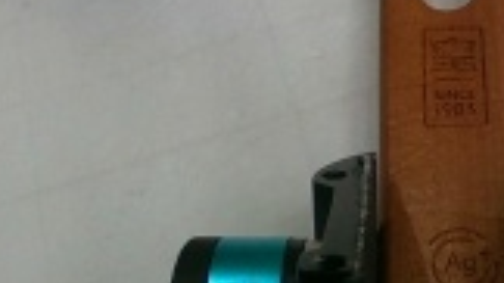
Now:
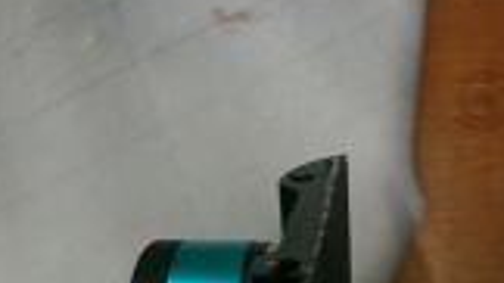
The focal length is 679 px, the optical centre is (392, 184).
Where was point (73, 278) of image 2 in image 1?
out of view
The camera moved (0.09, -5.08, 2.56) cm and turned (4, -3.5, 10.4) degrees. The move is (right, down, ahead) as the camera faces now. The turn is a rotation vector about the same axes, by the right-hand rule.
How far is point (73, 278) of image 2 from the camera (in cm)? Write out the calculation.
Match in image 1: out of view, so can't triangulate
Estimated depth ≈ 12.6 cm
